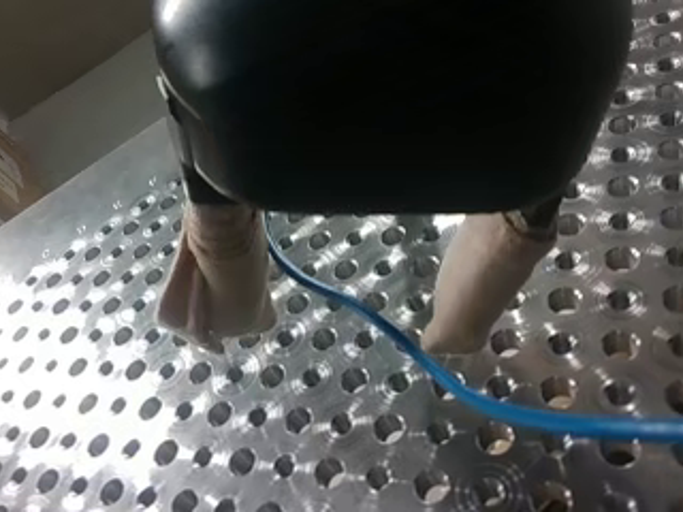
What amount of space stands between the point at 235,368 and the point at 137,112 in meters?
1.830

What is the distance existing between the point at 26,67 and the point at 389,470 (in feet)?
7.762

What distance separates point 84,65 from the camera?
2265mm

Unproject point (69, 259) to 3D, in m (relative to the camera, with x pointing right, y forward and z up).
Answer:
(-0.122, 0.289, -0.001)

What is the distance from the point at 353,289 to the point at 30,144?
2086 millimetres

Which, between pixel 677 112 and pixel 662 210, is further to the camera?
pixel 677 112

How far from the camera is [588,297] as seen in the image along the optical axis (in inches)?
7.07

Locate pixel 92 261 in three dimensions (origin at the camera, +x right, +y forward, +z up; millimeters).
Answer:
(-109, 281, -2)

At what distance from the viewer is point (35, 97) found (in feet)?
7.271

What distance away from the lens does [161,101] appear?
187.6 cm

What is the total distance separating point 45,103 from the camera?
86.87 inches

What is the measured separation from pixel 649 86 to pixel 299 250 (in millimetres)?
131

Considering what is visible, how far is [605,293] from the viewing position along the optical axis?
7.04 inches

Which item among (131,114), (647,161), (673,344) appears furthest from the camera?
(131,114)

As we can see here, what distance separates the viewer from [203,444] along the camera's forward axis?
7.66 inches

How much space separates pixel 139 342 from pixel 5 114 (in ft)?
6.772

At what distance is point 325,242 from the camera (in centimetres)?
23.4

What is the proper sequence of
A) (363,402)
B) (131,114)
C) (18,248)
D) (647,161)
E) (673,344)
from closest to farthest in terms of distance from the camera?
(673,344)
(363,402)
(647,161)
(18,248)
(131,114)

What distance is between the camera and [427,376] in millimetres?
182

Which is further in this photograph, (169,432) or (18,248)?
(18,248)

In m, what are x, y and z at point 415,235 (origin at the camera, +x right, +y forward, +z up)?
(0.025, 0.219, 0.007)

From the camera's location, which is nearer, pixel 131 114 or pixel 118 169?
pixel 118 169
